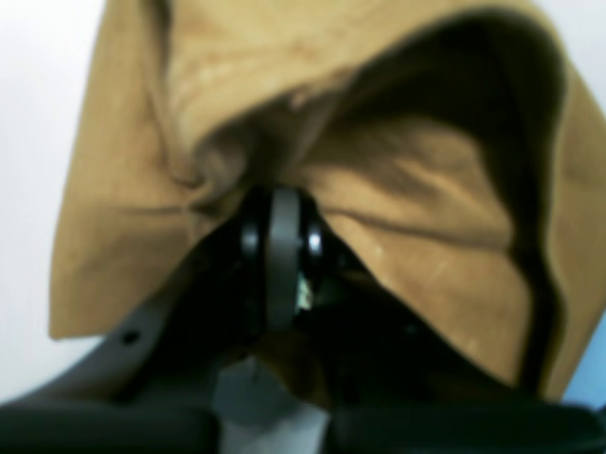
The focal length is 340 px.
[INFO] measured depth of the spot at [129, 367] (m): 0.054
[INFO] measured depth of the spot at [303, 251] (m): 0.097
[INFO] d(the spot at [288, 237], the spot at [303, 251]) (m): 0.006
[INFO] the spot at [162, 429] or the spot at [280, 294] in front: spot at [162, 429]
